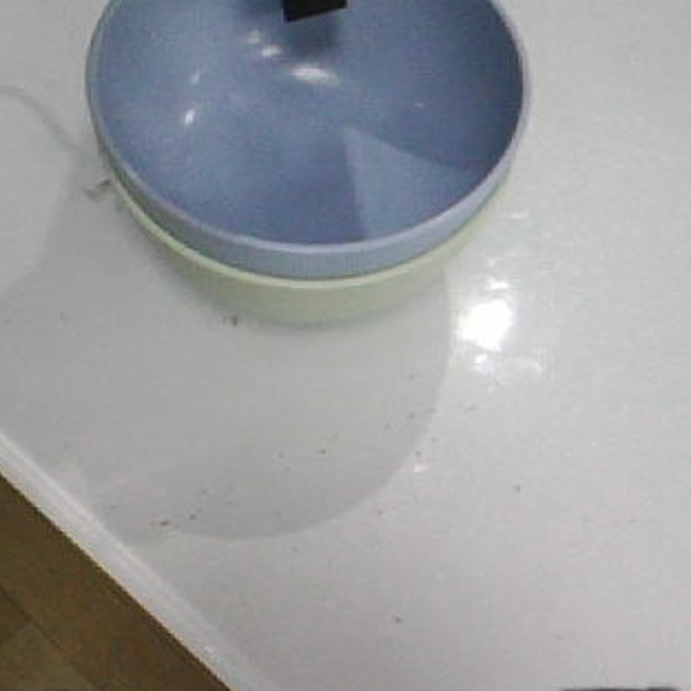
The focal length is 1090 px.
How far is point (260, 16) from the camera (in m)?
0.38
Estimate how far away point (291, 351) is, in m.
0.38
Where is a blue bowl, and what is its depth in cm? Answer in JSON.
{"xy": [315, 149], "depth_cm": 39.4}
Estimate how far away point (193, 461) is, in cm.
35.9
